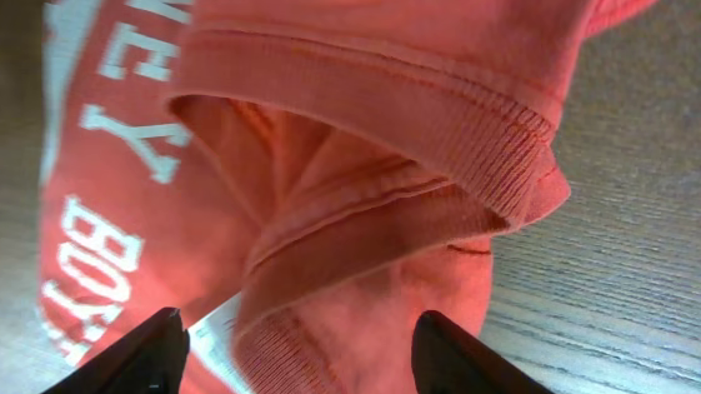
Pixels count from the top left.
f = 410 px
**how far ahead of the gripper tips is the lettered red cloth @ (294,165) along its axis**
28 mm

**Is the robot's tool lined up with the lettered red cloth @ (294,165), allowing 19 mm of error? Answer yes or no.**
no

